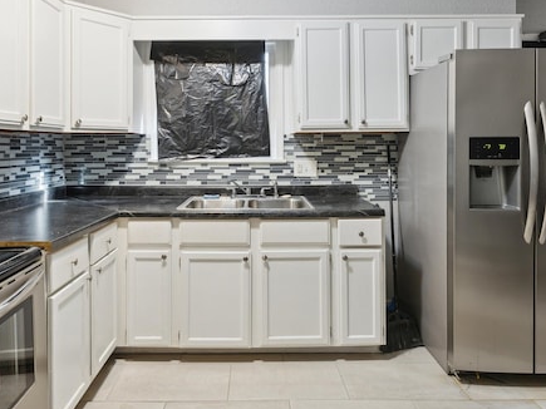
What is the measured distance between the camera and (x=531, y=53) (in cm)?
249

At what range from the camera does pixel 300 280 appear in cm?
278

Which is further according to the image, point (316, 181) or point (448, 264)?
point (316, 181)

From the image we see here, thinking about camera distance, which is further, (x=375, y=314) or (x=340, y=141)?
(x=340, y=141)

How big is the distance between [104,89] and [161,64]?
560 millimetres

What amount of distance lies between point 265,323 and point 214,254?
1.58ft

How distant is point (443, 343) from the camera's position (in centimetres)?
267

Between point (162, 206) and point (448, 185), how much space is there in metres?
1.61

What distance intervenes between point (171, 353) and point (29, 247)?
1.37 metres

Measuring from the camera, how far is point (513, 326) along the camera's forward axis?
2.55 meters

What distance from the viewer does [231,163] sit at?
339cm

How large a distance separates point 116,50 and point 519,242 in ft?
8.07

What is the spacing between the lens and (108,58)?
9.53 feet

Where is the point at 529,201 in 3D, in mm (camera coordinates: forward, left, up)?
(2475, -1250, 16)

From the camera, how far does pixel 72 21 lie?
107 inches

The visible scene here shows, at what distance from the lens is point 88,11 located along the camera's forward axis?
2792mm

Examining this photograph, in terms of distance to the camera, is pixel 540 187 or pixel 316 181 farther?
pixel 316 181

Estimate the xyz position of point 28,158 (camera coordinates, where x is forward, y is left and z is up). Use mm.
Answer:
(2864, 1427, 267)

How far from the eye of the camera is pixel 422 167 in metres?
2.93

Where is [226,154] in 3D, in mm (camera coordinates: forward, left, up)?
(3387, 318, 338)

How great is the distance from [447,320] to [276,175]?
4.73ft

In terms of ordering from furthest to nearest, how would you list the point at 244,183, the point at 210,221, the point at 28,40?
the point at 244,183 > the point at 210,221 > the point at 28,40

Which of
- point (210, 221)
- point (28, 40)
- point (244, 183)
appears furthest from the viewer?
point (244, 183)
